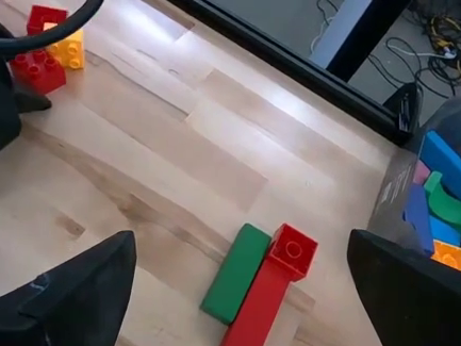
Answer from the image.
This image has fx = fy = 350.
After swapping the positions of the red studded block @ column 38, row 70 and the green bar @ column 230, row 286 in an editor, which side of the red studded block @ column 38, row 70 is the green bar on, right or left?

left

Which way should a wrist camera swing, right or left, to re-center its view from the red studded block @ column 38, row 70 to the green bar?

right

